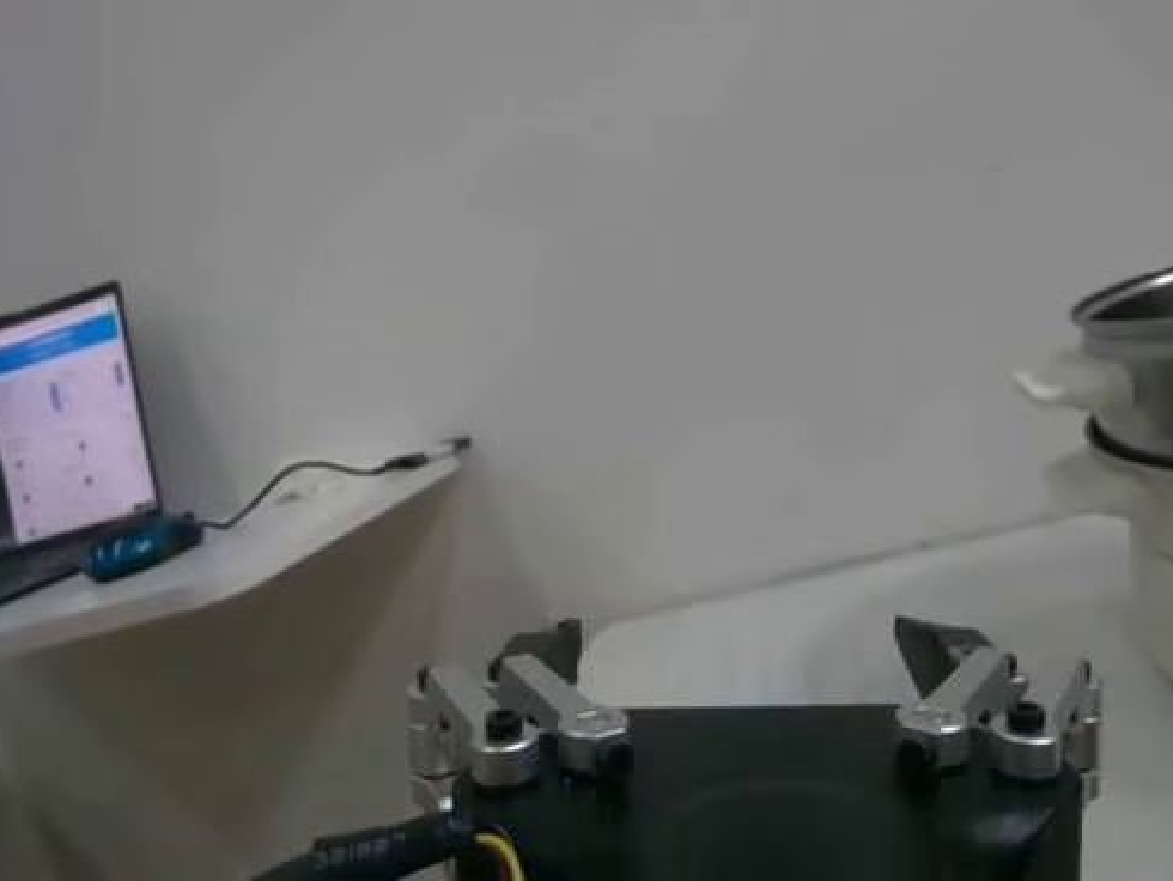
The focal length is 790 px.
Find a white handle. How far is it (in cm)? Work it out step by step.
Location: (1083, 384)
Edges: (1016, 371), (1130, 389)
Apparent span = √((1130 - 1016)² + (389 - 371)²) = 115 px
True span ≈ 6.4 cm
Depth = focal length · true span / apparent span = 790 · 6.4 / 115 = 44.0 cm
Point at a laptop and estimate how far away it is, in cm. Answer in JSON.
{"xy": [39, 470], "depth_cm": 80.9}
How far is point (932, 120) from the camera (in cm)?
67.8
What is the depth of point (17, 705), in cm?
94.2
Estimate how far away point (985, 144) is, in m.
0.677
